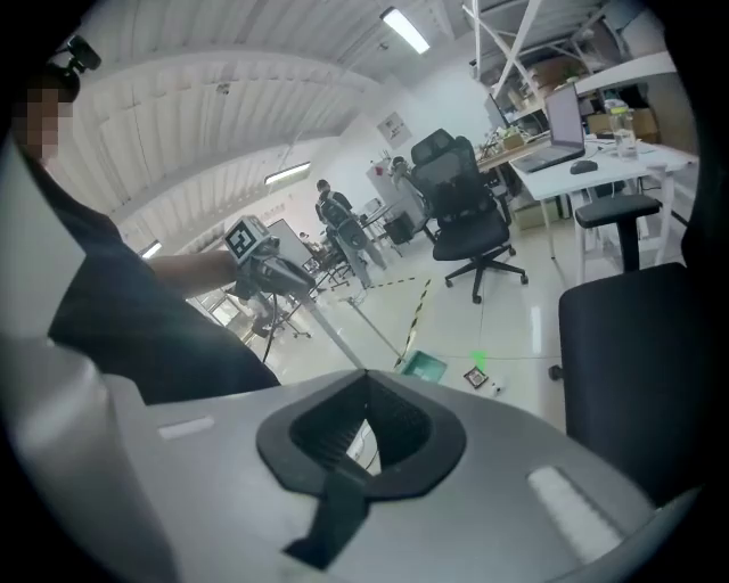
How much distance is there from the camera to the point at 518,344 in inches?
28.15

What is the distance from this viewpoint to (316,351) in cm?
206.6

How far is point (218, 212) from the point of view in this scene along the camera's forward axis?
2.885m

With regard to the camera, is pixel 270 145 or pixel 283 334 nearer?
pixel 270 145

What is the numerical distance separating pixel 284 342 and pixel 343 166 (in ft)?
13.178

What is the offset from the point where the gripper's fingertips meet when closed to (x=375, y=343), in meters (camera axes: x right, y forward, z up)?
(0.081, 1.415, -0.451)

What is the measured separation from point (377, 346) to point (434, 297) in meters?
0.668

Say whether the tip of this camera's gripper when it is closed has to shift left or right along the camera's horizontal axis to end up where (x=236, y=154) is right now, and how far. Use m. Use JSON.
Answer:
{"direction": "left", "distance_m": 1.883}

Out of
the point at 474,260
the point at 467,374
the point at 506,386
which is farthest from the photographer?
the point at 474,260

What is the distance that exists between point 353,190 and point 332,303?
2.662 m

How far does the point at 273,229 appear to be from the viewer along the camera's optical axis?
8.572 feet

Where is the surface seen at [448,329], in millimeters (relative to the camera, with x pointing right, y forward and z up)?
(566, 1122, -291)

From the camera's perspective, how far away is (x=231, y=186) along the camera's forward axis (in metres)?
2.563

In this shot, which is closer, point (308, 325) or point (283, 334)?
point (308, 325)

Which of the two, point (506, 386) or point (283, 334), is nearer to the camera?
point (506, 386)

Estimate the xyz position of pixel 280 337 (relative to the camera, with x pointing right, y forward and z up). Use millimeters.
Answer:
(-1880, 3443, -1081)

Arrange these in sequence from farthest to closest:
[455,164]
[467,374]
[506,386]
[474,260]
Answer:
1. [474,260]
2. [455,164]
3. [467,374]
4. [506,386]

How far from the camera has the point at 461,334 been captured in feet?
3.353

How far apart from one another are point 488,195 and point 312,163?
4.431 metres

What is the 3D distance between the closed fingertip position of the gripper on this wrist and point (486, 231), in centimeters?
114.5

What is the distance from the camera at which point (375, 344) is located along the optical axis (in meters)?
1.507

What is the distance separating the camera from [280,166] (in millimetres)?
3081

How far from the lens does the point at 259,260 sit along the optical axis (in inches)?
11.08

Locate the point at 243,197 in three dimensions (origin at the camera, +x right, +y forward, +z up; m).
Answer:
(-2.895, 3.238, 2.115)

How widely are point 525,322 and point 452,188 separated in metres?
1.049

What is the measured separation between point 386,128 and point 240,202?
3.526m

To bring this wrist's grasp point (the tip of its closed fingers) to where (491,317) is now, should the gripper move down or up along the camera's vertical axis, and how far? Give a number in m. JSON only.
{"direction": "down", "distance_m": 0.134}
